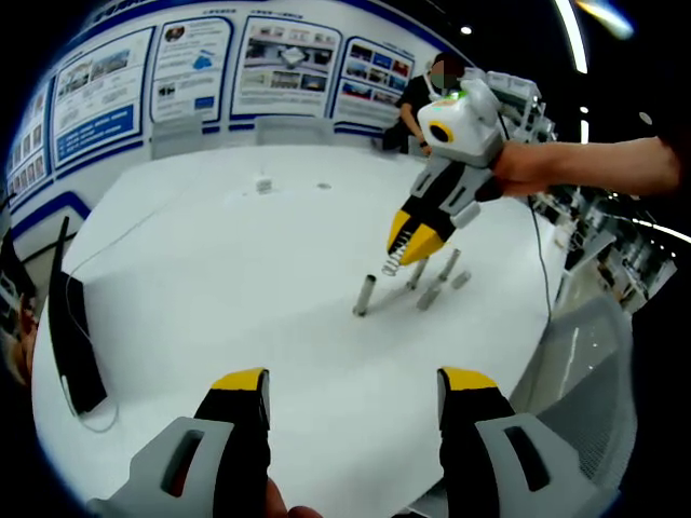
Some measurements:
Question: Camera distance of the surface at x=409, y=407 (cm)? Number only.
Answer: 19.0

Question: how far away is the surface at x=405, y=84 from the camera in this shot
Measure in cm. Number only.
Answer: 209.5

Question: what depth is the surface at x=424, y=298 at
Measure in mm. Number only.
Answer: 305

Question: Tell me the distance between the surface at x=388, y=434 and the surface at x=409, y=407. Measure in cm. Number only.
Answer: 3.7

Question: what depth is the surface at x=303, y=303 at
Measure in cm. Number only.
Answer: 27.1

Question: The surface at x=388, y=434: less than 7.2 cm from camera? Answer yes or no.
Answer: no

